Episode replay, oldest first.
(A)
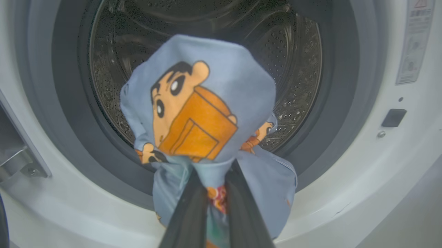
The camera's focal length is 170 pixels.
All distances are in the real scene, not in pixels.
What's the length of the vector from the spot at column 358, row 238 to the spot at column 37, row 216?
48.2 centimetres
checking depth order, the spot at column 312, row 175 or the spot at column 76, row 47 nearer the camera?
the spot at column 76, row 47
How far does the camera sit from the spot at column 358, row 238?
28.3 centimetres
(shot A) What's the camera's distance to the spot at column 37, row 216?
18.7 centimetres
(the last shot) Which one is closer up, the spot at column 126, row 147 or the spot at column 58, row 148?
the spot at column 58, row 148
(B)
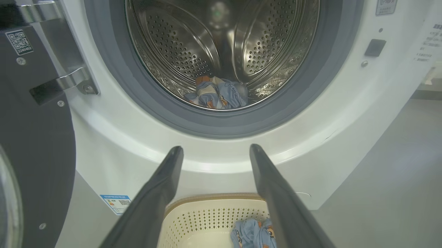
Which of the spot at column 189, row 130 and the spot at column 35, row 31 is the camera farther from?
the spot at column 189, row 130
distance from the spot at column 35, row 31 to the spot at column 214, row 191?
38.2 centimetres
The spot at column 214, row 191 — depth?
38.3 centimetres
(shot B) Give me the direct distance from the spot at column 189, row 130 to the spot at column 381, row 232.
59.2 centimetres
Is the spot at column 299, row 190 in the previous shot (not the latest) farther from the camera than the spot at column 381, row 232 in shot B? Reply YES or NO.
NO
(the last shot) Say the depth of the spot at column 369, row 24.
19.2 centimetres
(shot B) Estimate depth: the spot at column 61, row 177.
20.0 centimetres
